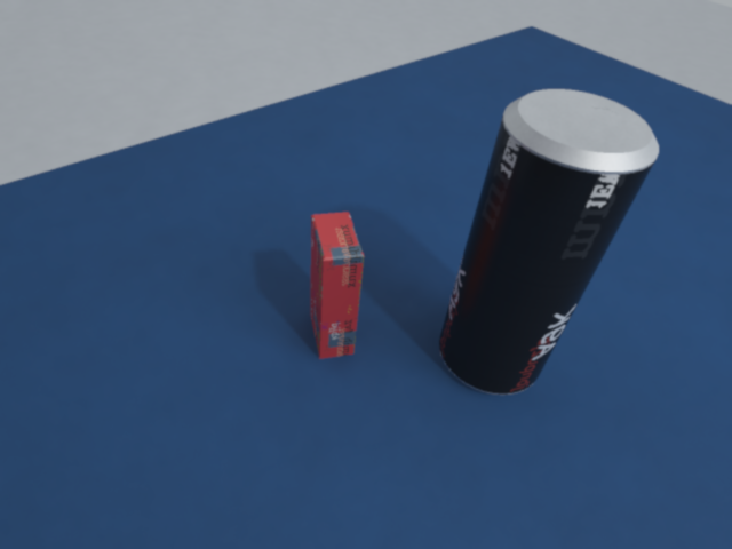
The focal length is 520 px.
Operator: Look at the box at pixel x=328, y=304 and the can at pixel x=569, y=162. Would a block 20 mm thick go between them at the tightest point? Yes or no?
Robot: yes
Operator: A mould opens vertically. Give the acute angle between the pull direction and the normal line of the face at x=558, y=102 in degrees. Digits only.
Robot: 0
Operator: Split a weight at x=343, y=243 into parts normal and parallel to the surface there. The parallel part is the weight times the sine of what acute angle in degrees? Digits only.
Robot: 0
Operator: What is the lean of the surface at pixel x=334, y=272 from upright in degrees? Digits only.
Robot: 0
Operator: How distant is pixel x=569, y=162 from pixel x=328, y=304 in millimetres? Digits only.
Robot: 117
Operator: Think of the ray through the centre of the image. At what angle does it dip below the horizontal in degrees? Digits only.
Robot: 44
